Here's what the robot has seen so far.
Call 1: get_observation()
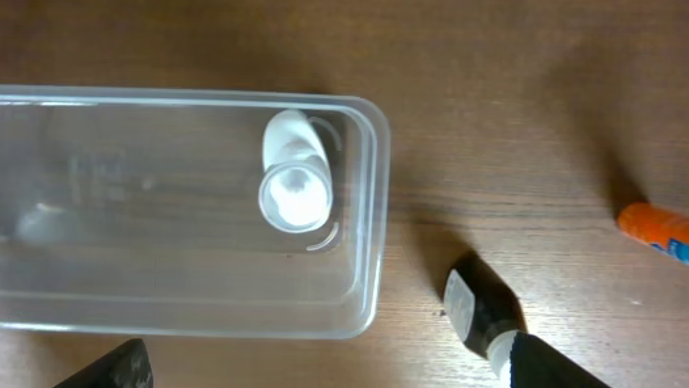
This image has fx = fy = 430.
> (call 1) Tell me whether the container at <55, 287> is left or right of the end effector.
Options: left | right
left
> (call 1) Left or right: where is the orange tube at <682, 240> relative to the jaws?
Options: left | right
right
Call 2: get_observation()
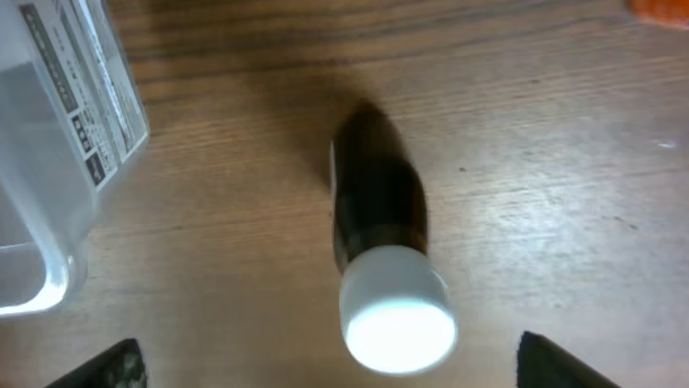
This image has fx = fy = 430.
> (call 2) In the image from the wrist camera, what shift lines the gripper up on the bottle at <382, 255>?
right 0.7 inches, then up 0.4 inches
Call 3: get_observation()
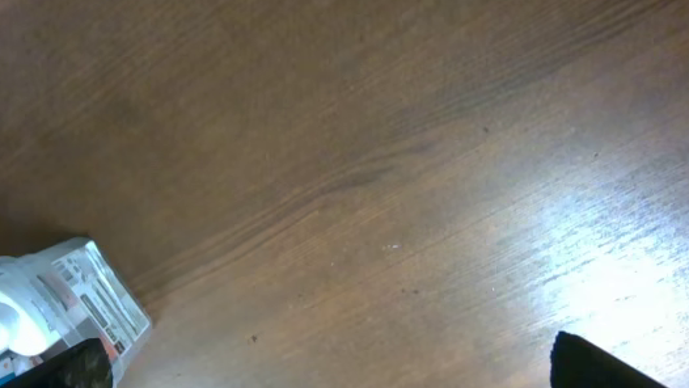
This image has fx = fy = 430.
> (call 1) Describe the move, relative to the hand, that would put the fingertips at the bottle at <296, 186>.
left 0.3 inches, then up 0.0 inches, then forward 4.1 inches
